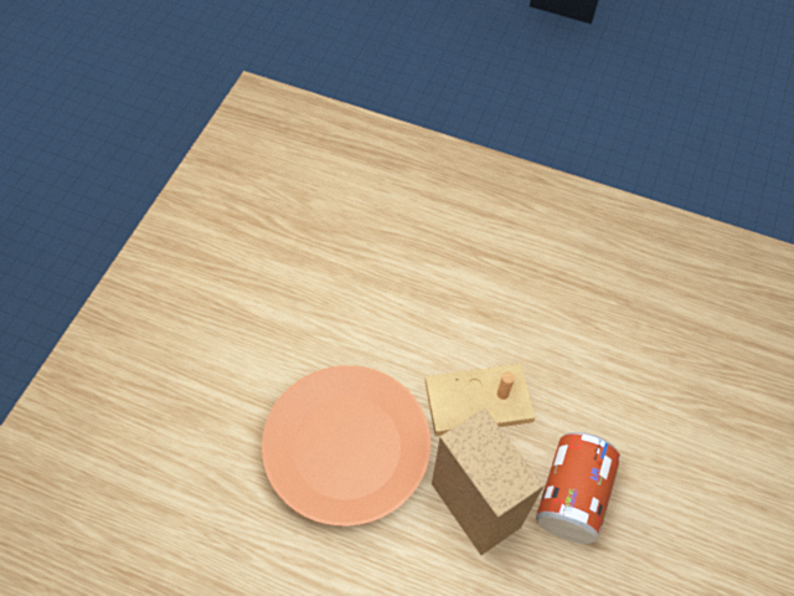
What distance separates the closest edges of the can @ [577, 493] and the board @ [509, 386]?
4.5 centimeters
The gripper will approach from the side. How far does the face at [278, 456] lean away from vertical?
61°
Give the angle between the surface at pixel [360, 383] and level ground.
29°
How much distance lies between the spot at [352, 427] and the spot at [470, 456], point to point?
22.3 centimeters
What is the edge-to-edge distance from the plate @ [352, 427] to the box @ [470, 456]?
1.1 centimeters
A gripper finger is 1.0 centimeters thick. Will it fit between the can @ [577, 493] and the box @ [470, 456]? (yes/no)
yes
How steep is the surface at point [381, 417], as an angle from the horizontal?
1°
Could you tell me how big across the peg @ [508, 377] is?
1.6 centimeters
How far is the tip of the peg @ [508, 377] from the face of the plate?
5.0 centimeters
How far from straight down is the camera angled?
30°
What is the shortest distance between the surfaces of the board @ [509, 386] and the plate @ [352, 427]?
1.2 centimeters
